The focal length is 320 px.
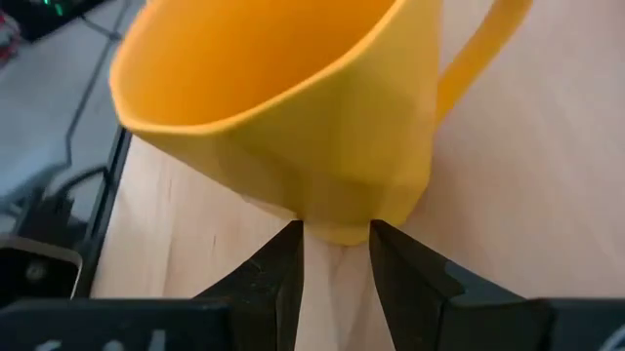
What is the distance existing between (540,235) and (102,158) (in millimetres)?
287

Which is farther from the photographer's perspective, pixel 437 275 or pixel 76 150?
pixel 76 150

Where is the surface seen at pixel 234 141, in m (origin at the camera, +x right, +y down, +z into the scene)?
(-0.015, -0.007, 0.065)

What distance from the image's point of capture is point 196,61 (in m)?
0.11

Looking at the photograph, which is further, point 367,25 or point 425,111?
point 367,25

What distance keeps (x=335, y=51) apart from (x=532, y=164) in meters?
0.09

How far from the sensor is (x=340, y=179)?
8.5 centimetres

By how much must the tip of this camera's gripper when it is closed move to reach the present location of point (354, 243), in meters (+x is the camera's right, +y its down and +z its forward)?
(0.009, 0.010, 0.028)

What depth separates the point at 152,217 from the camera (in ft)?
0.65

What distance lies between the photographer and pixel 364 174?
0.285 feet

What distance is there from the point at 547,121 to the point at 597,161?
0.02 meters

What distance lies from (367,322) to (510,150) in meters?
0.09

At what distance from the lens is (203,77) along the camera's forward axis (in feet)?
0.37

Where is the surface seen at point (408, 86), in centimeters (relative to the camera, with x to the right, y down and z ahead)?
(2.3, -2.1, 7.3)

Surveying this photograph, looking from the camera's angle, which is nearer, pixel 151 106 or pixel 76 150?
pixel 151 106

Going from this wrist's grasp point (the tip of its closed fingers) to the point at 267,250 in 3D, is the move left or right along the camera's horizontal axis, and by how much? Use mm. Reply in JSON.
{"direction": "left", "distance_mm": 21}

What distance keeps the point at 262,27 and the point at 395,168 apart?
0.07m

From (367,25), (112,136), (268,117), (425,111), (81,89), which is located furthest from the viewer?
(81,89)

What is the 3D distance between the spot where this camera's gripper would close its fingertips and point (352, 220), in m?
0.006

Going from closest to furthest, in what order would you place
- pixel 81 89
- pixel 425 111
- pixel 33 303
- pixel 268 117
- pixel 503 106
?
pixel 33 303 < pixel 268 117 < pixel 425 111 < pixel 503 106 < pixel 81 89

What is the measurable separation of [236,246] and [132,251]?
0.246 feet

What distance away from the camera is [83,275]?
0.19 m

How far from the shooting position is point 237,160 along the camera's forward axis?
7.2cm

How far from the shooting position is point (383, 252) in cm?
9.0

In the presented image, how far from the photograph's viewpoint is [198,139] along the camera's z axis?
6.5 centimetres

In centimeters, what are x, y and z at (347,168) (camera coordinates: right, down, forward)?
(1.0, -0.2, 8.1)

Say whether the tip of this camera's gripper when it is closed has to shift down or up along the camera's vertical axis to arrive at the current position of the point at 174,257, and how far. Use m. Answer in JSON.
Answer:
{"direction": "down", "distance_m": 0.026}
